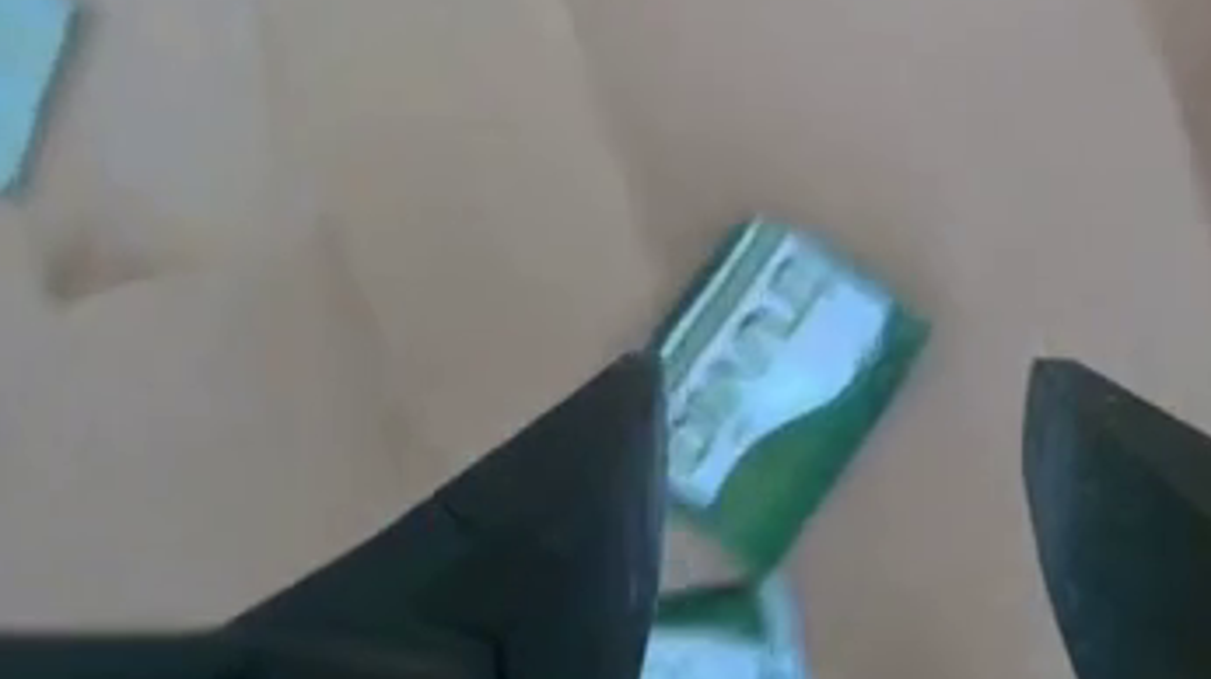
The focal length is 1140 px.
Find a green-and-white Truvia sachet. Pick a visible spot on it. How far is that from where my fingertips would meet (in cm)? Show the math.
Where the fingertips would meet: pixel (851, 428), depth ≈ 10.9 cm
Green-and-white Truvia sachet: pixel (792, 341), depth ≈ 18.8 cm
Forward = object depth − fingertip depth = 18.8 − 10.9 = 7.9 cm
Right of the fingertips ≈ -0.2 cm
Down from the fingertips ≈ -0.1 cm
Distance = √(forward² + right² + down²) = √(7.9² + (-0.2)² + (-0.1)²) = 7.9 cm
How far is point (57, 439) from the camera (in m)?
0.184
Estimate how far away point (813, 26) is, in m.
0.191
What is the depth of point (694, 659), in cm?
18.8
